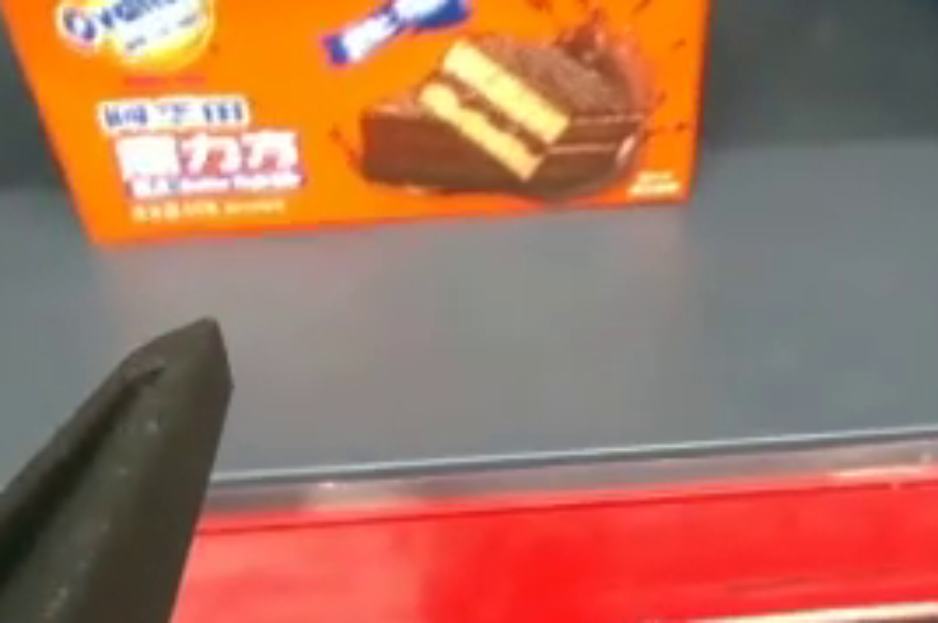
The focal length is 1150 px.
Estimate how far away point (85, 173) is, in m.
0.32
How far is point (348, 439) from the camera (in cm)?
28.3
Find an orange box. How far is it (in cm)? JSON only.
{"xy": [355, 15], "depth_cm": 29.3}
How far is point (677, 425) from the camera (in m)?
0.29
